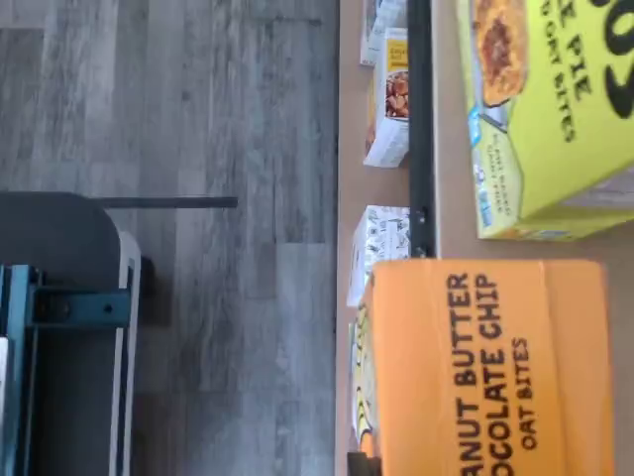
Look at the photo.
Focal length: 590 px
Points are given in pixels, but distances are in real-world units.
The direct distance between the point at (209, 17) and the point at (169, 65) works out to 5 in.
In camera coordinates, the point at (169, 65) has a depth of 42 in.
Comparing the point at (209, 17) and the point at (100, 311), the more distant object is the point at (209, 17).
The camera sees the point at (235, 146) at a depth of 41 in.
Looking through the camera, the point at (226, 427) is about 38 in away.
